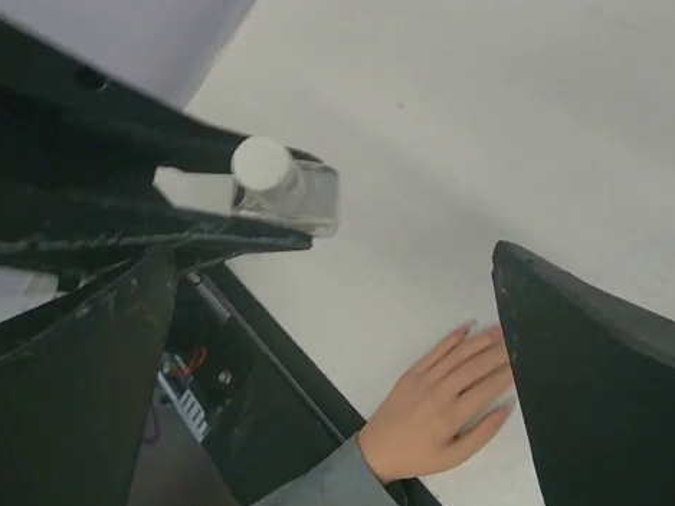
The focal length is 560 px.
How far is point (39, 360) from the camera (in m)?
0.08
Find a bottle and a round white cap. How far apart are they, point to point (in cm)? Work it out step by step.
Bottle: pixel (282, 190), depth ≈ 16.7 cm
Round white cap: pixel (262, 161), depth ≈ 15.9 cm
Offset across the image ≈ 1.0 cm
Depth offset = 16.7 - 15.9 = 0.8 cm
Total distance = sqrt(offset across the image^2 + depth offset^2) = sqrt(1.0^2 + 0.8^2) = 1.3 cm
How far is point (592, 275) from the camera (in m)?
0.47
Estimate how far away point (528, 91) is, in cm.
53.6
